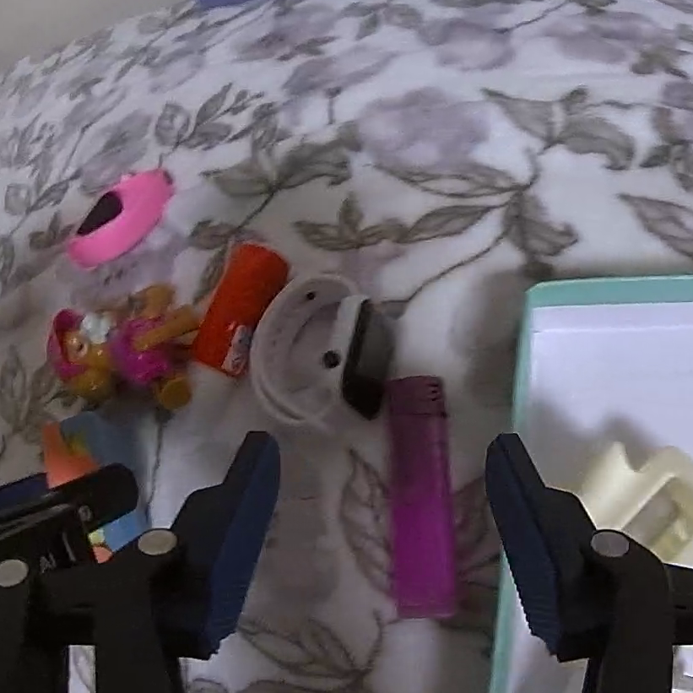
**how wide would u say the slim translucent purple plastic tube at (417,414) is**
1.9 centimetres

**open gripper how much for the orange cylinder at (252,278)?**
2.0 centimetres

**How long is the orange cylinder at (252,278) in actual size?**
5.0 centimetres

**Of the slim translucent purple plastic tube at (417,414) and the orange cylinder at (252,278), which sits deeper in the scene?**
The orange cylinder

